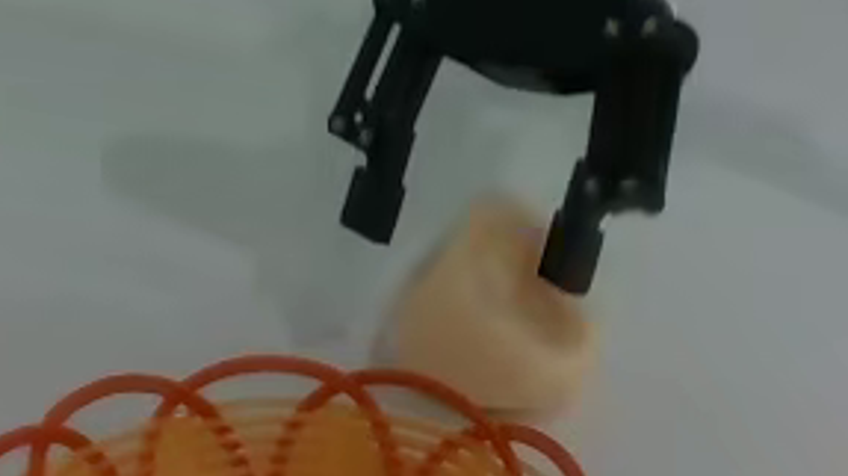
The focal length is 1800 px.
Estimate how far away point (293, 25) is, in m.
0.739
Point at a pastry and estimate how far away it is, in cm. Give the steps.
Pixel: (486, 317)
Edges: (414, 268), (593, 340)
Apparent span = √((593 − 414)² + (340 − 268)²) = 193 px
Real span ≈ 5.2 cm
Distance from the camera = focal length × real span ÷ apparent span = 1800 × 5.2 ÷ 193 = 48.5 cm
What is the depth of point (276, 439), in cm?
41.6
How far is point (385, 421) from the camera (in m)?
0.418
